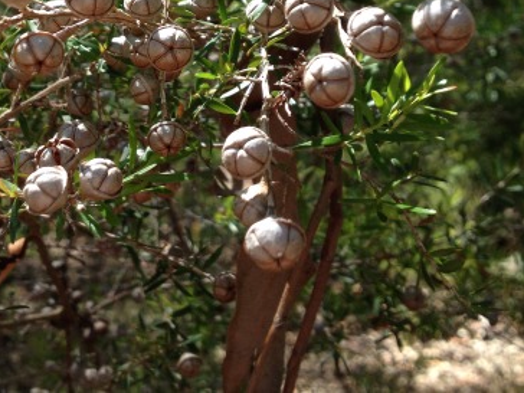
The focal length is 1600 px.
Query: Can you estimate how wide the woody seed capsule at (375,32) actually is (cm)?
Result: 1.1 centimetres
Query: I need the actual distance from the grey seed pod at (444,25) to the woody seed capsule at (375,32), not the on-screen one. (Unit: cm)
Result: 1.3 centimetres
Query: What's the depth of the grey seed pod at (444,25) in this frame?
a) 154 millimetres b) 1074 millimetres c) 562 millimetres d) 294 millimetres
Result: d) 294 millimetres
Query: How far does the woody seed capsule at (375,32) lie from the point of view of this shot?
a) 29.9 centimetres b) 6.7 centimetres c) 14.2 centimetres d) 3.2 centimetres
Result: a) 29.9 centimetres
